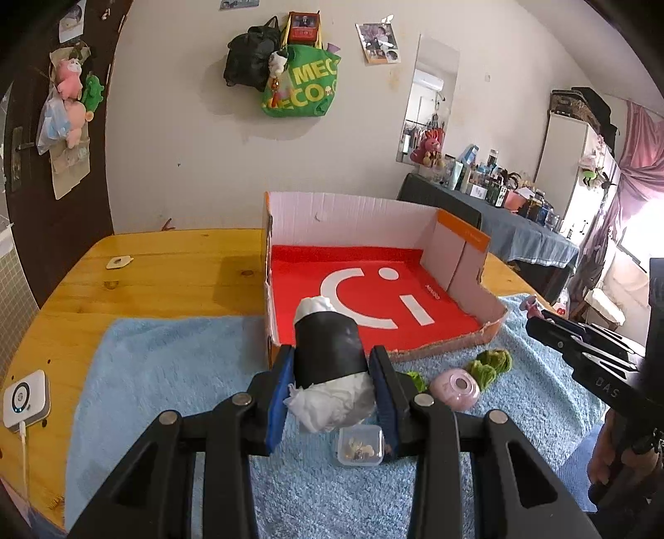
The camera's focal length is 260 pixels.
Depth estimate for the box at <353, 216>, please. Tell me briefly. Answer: That's 14.3 in.
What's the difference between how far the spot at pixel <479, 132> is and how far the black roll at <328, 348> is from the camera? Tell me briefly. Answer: It's 44.0 in deeper.
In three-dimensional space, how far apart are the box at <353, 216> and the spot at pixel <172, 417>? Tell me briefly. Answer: Best guess: 13.6 in.
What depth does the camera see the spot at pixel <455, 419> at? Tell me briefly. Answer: Depth: 2.5 in.
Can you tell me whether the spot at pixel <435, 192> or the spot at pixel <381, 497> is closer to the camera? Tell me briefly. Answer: The spot at pixel <381, 497>, I think.
